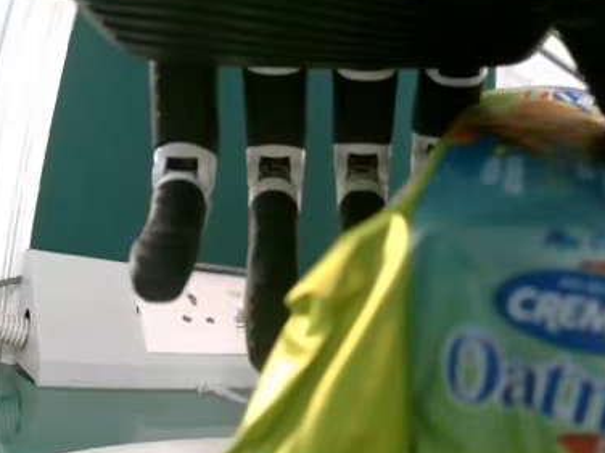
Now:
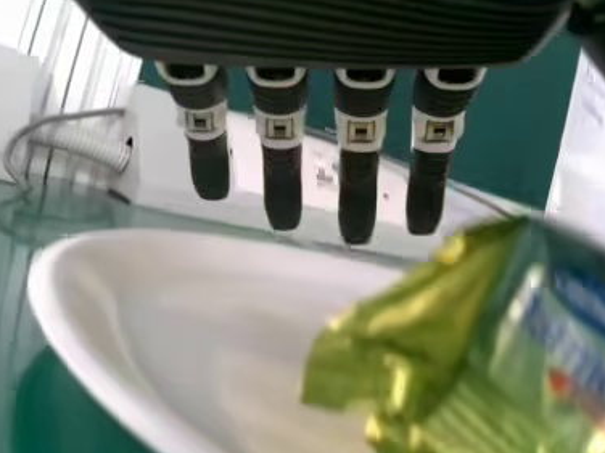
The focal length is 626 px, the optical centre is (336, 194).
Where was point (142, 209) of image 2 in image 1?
[46, 389]
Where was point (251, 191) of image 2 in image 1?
[164, 350]
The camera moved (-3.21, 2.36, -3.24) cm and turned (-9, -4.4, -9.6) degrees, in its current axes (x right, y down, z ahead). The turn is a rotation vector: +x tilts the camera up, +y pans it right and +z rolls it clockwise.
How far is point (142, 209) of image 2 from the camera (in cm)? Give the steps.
Match in image 1: (46, 389)
Lens distortion: too large to triangulate
Depth: about 39.2 cm
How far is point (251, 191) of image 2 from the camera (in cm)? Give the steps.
Match in image 1: (164, 350)
Lens distortion: too large to triangulate
Depth: about 44.8 cm
